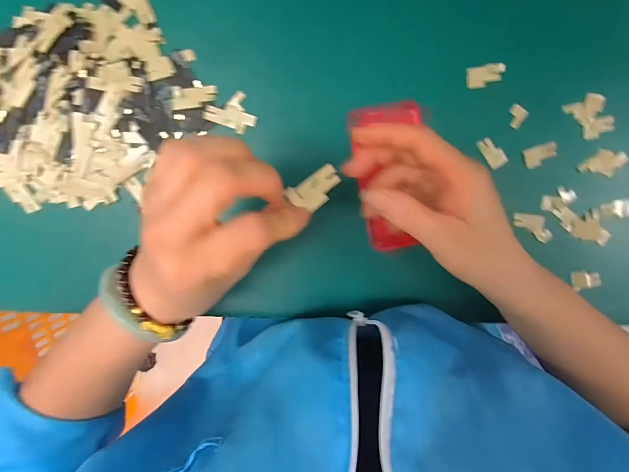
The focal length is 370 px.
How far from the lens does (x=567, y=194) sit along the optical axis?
322 mm

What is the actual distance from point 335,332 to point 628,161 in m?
0.30

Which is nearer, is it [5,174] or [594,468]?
[594,468]

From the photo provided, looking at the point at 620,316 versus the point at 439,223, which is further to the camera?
the point at 620,316

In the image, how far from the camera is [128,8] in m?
0.30

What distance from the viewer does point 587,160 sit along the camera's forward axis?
31.4cm

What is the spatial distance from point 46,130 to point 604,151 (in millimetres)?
481

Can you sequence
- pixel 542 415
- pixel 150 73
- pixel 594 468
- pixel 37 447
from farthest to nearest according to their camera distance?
pixel 150 73
pixel 37 447
pixel 542 415
pixel 594 468

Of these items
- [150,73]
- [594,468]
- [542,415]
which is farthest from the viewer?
[150,73]

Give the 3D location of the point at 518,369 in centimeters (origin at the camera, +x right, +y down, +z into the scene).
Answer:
(14.3, 9.3, 24.7)

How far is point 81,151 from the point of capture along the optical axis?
12.53 inches

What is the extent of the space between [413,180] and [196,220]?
0.481ft

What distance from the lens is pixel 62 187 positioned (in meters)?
0.32

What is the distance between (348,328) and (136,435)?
0.535 ft

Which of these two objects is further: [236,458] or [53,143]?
[53,143]

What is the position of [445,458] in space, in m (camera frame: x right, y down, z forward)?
(0.070, 0.117, 0.189)

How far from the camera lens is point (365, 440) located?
18.1 centimetres

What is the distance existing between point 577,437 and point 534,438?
27 millimetres

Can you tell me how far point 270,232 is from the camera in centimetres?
18.0

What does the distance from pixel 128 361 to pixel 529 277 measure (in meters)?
0.27

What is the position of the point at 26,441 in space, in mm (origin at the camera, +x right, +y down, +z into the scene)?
(-183, 132, 246)

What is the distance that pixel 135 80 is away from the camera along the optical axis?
305mm

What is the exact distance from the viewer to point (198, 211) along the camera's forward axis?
170 millimetres
